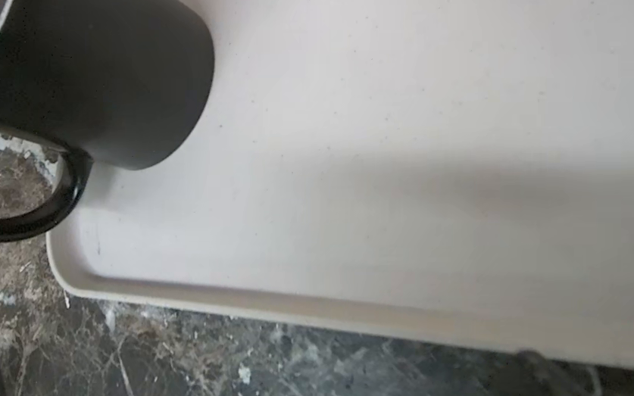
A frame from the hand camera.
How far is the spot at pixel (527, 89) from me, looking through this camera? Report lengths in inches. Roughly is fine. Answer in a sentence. The range from the camera to the spot at pixel (527, 89) is 6 inches.
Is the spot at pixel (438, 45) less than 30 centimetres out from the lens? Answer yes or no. Yes
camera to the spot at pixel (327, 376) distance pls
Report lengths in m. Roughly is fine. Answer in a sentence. The distance between the lens and the spot at pixel (327, 376) is 0.18 metres.
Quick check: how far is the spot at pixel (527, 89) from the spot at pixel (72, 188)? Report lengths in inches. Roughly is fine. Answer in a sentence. A straight line from the spot at pixel (527, 89) to the spot at pixel (72, 188) would be 7 inches long.
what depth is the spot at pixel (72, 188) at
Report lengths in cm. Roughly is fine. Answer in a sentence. The camera sees the spot at pixel (72, 188) at a depth of 22 centimetres.
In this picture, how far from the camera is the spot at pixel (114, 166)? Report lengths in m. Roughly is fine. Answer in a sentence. From where the picture was taken, the spot at pixel (114, 166) is about 0.25 metres away.
